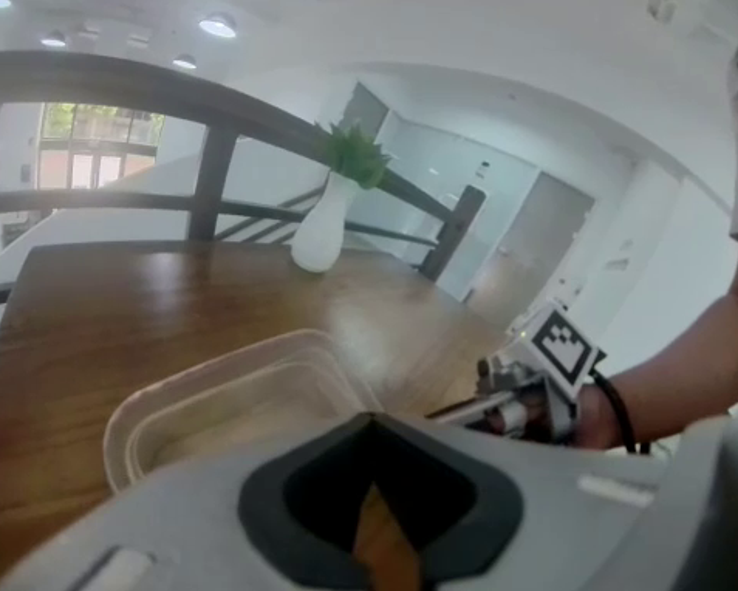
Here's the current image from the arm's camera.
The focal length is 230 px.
What depth does the camera see the surface at (203, 248) at? -> From the lens, the surface at (203, 248) is about 376mm away.
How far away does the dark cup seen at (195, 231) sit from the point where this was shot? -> I don't see any dark cup in this image.
